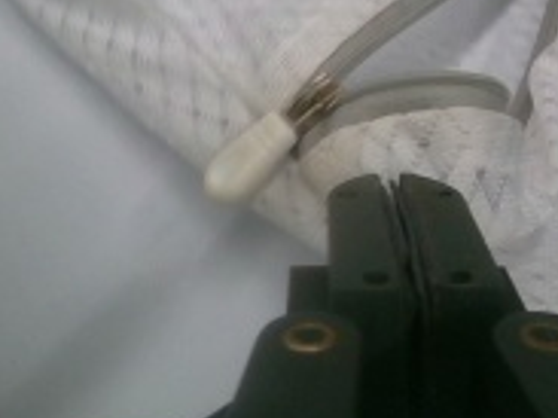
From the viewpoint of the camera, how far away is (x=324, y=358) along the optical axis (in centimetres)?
6.8

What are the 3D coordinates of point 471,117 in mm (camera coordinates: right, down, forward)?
(43, -20, 143)

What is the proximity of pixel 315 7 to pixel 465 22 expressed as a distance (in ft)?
0.155

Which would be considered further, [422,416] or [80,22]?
[80,22]

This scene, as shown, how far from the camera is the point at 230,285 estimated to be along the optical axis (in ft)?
0.441

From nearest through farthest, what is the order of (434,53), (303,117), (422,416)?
(422,416)
(303,117)
(434,53)

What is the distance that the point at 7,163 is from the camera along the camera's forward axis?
0.141 m

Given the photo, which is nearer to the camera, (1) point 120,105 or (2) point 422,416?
(2) point 422,416

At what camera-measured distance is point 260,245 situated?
12.7 cm

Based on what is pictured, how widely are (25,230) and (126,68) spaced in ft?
0.126

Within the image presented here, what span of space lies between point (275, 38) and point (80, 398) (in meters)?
0.081

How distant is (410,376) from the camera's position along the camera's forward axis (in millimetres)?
81

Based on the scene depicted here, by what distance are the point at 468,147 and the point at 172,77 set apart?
6.2 cm

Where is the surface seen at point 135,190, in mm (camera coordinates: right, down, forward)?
(-30, -4, 141)

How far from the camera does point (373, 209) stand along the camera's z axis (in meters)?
0.096

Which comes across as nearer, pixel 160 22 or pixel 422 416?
pixel 422 416

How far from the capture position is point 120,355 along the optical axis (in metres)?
0.127

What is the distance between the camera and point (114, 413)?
0.123 metres

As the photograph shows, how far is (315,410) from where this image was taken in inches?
2.40

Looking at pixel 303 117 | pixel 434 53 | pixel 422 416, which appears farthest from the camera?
pixel 434 53

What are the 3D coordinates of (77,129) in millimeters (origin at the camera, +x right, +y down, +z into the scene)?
(-43, -17, 146)

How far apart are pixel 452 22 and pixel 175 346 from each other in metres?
0.108
